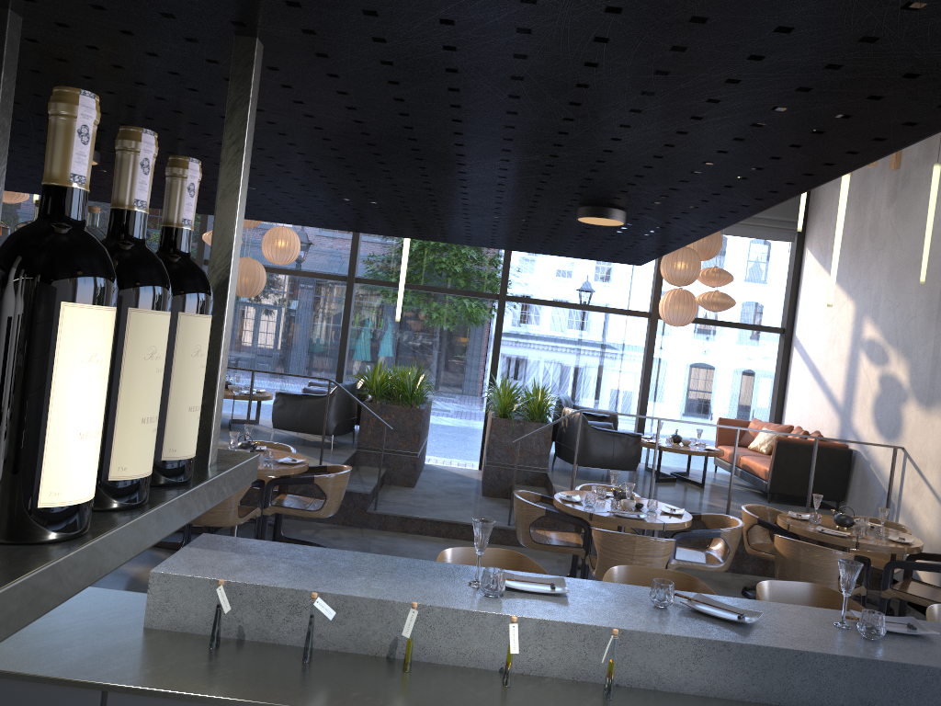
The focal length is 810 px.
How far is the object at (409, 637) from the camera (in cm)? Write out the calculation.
Edges: (413, 601), (403, 671)
True size ~ 21.7 cm
Apparent size = sqrt((413 - 403)**2 + (671 - 601)**2) = 71 px
Distance from the camera = focal length * true size / apparent size = 810 * 21.7 / 71 = 247.6 cm
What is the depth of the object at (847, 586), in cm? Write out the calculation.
Edges: (850, 559), (846, 629)
True size ~ 24.4 cm
Apparent size = sqrt((850 - 846)**2 + (629 - 559)**2) = 70 px
Distance from the camera = focal length * true size / apparent size = 810 * 24.4 / 70 = 282.3 cm
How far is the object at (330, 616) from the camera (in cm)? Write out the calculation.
Edges: (317, 592), (306, 664)
True size ~ 22.2 cm
Apparent size = sqrt((317 - 306)**2 + (664 - 592)**2) = 73 px
Distance from the camera = focal length * true size / apparent size = 810 * 22.2 / 73 = 246.3 cm
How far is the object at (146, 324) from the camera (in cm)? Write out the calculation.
Edges: (141, 127), (129, 508)
True size ~ 38.5 cm
Apparent size = sqrt((141 - 129)**2 + (508 - 127)**2) = 381 px
Distance from the camera = focal length * true size / apparent size = 810 * 38.5 / 381 = 81.9 cm
